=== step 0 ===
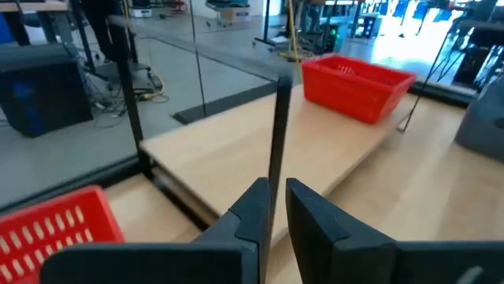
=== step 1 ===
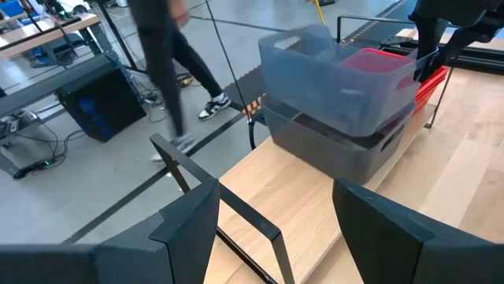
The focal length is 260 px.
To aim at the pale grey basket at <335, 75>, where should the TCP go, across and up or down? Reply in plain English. 7.6 cm right and 3.2 cm up, then it's aligned.
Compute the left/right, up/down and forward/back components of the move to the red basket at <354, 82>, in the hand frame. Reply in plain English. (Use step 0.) 13.5 cm right, 1.4 cm up and 28.1 cm forward, relative to the hand.
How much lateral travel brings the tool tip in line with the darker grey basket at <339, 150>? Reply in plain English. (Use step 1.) 10.0 cm right.
